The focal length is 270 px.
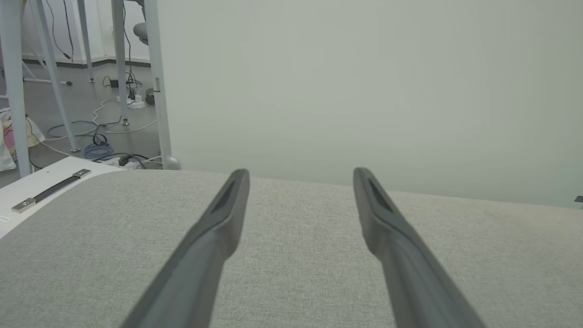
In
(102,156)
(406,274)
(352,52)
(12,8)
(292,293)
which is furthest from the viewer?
(102,156)

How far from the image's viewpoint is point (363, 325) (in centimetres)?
24.4

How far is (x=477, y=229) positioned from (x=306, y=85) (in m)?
0.426

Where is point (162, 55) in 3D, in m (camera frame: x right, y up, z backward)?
(-0.296, 0.251, -0.594)

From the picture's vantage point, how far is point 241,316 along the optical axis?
241 mm

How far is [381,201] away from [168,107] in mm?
679

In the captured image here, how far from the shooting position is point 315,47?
562mm

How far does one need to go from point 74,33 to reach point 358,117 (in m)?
3.089

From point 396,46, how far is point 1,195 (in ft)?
3.295

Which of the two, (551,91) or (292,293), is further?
(551,91)

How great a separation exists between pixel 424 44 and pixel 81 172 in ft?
3.119

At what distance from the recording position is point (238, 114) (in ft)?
2.132

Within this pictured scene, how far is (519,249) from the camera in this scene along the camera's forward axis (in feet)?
1.181

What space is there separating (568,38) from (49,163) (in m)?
1.686

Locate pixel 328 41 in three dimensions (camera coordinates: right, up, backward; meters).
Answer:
(0.078, 0.261, -0.554)

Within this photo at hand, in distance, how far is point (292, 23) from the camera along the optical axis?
1.777 feet

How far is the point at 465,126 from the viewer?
0.626 meters

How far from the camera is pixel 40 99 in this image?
176.6 centimetres

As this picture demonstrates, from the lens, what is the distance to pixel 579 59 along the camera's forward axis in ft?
1.758

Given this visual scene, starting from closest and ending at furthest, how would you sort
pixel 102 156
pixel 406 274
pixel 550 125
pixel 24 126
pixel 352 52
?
pixel 406 274 → pixel 352 52 → pixel 550 125 → pixel 24 126 → pixel 102 156

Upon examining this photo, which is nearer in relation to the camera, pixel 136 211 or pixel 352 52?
pixel 136 211

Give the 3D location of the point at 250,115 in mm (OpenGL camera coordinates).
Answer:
(-101, 120, -649)
